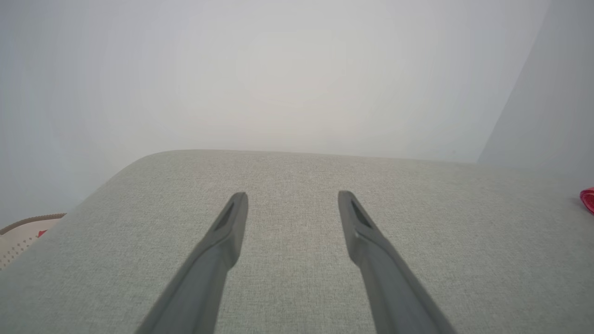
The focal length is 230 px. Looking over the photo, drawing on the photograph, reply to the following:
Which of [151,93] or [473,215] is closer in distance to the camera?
[473,215]

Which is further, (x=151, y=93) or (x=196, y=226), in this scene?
(x=151, y=93)

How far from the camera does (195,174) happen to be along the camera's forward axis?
411 millimetres

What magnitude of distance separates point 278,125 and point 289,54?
20.1 cm

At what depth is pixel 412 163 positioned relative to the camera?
0.50m

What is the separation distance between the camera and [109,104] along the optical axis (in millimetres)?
649

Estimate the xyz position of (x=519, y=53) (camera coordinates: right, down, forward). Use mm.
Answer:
(636, -302, 619)

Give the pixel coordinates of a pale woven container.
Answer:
(23, 234)

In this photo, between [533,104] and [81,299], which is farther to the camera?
[533,104]

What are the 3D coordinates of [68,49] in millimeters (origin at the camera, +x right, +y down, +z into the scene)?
(-611, -295, 578)

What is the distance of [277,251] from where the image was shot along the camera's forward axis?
262mm

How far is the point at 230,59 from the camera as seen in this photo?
0.61 m

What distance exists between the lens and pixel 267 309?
8.24 inches

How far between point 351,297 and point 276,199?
167 millimetres

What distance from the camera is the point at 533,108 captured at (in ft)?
2.27

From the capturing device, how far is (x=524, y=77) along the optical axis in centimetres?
64.8

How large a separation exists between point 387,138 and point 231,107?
0.49 metres

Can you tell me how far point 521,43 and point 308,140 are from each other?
0.66 m
